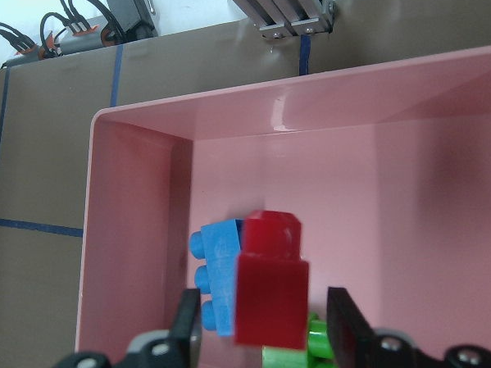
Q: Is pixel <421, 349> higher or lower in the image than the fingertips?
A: lower
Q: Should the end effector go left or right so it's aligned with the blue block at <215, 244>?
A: left
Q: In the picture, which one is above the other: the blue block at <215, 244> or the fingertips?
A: the blue block at <215, 244>
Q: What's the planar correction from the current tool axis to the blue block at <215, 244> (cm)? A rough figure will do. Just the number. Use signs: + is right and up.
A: -3, -3
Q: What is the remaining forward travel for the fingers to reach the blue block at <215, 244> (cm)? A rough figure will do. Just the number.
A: 17
